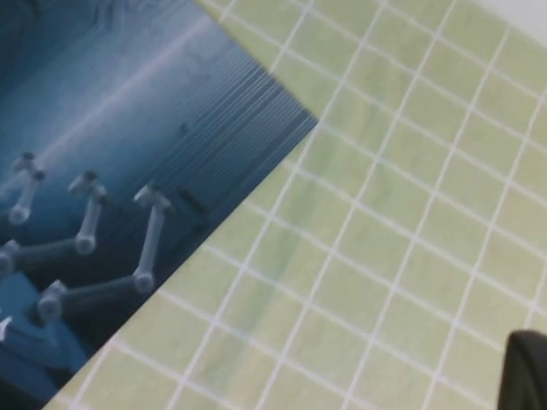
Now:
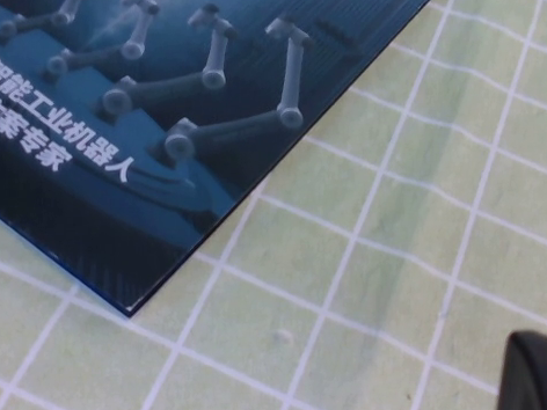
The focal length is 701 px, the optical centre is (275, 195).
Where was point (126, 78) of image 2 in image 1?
[11, 242]
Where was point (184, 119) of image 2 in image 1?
[56, 282]
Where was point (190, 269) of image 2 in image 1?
out of view
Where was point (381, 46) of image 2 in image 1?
[232, 207]
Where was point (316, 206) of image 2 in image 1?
[156, 356]
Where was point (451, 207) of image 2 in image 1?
[263, 357]
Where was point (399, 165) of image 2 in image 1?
[229, 316]
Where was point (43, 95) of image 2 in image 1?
out of view
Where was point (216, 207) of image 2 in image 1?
[72, 365]
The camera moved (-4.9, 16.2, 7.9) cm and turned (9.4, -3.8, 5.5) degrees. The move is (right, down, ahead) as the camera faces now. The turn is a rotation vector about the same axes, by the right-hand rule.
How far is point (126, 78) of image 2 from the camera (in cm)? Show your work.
In image 1: (11, 242)
Lens distortion: small
With the camera's turn undone = (11, 242) rotated by (-9.4, 3.8, -5.5) degrees = (68, 381)
Shift in y = 381 − 78 = 303 px
Pixels from centre = 381 − 195 = 186 px
Depth = (focal length × move down − pixels from centre × move ahead) ÷ shift = (701 × 16.2 − 186 × 7.9) ÷ 303 = (11356.2 − 1469.4) ÷ 303 = 9886.8 ÷ 303 = 32.6 cm
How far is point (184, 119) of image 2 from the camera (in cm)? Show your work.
In image 1: (56, 282)
Lens distortion: small
With the camera's turn undone = (56, 282) rotated by (-9.4, 3.8, -5.5) degrees = (114, 419)
Shift in y = 419 − 119 = 300 px
Pixels from centre = 419 − 195 = 224 px
Depth = (focal length × move down − pixels from centre × move ahead) ÷ shift = (701 × 16.2 − 224 × 7.9) ÷ 300 = (11356.2 − 1769.6) ÷ 300 = 9586.6 ÷ 300 = 32.0 cm
